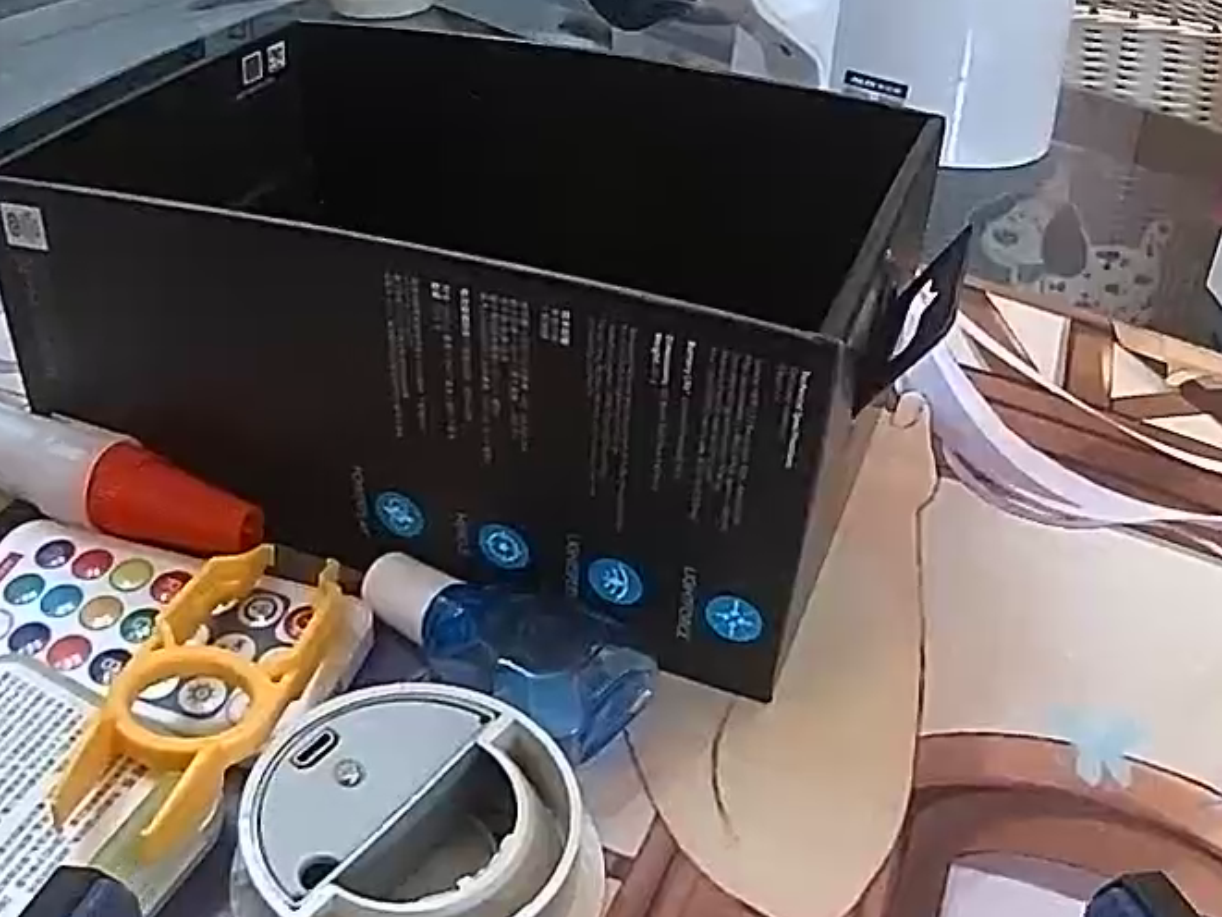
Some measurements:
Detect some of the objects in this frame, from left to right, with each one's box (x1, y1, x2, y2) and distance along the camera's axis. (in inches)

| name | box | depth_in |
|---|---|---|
| yellow plastic part | [50, 545, 353, 856] | 6.8 |
| small blue bottle | [362, 555, 656, 760] | 7.2 |

